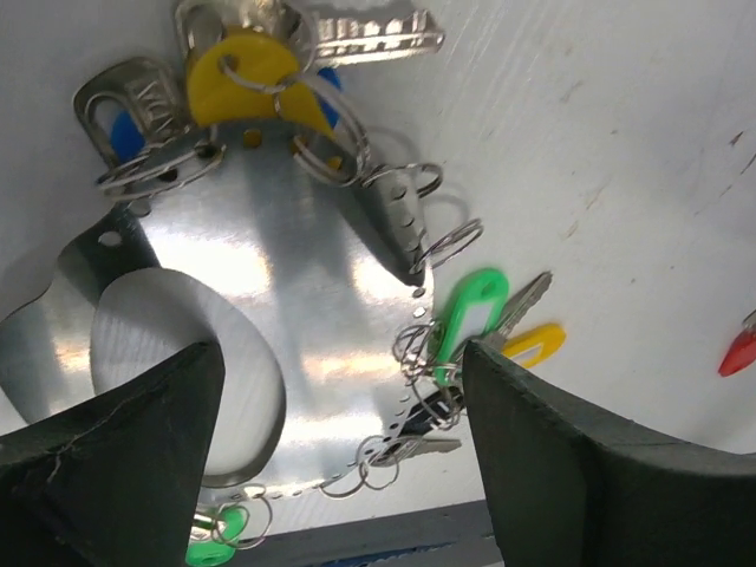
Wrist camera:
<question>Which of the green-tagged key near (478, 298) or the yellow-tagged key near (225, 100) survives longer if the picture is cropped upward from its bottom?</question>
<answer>The yellow-tagged key.</answer>
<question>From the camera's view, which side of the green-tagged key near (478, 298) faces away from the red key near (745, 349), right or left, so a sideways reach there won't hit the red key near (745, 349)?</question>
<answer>Left.</answer>
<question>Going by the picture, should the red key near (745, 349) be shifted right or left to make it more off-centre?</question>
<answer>Right.</answer>
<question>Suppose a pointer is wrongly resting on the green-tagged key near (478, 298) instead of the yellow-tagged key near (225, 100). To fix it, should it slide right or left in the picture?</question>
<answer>Left.</answer>
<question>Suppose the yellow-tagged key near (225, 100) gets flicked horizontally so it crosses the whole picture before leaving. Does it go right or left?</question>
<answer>Right.</answer>
